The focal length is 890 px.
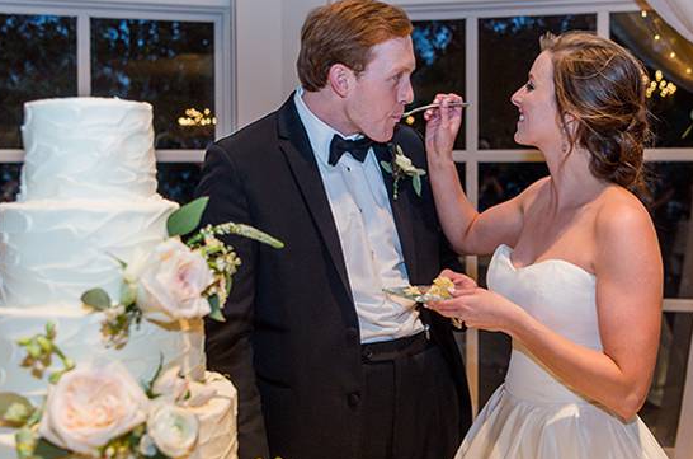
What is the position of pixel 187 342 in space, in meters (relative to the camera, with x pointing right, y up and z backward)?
(-0.22, -0.16, -1.28)

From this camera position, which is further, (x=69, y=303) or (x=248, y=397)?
(x=248, y=397)

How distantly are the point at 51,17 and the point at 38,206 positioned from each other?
2.12 meters

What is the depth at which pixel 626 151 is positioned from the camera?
6.27 ft

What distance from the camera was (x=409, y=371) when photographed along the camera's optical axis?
2087 millimetres

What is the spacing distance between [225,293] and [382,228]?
3.18 feet

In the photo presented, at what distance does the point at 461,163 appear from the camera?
3117mm

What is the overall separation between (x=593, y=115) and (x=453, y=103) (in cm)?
48

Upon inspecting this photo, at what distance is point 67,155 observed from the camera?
49.1 inches

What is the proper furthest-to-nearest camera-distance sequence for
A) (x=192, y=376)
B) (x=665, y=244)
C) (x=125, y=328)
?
(x=665, y=244)
(x=192, y=376)
(x=125, y=328)

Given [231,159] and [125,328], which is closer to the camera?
[125,328]

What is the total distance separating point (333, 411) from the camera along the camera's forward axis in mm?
2016

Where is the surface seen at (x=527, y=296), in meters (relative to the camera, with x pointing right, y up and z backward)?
(0.39, -0.14, -1.90)

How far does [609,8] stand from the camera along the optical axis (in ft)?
9.65

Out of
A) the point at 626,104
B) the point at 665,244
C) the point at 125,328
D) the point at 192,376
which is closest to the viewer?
the point at 125,328

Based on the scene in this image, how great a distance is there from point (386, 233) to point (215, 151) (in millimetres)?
451

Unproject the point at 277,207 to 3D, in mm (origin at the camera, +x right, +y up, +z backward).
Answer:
(-155, 49, -2016)

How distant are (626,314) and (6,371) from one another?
3.66 feet

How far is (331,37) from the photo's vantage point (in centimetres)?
208

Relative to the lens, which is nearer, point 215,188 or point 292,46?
point 215,188

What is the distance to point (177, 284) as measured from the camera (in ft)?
3.45

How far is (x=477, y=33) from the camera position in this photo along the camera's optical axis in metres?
3.08

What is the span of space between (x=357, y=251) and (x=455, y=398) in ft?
1.50
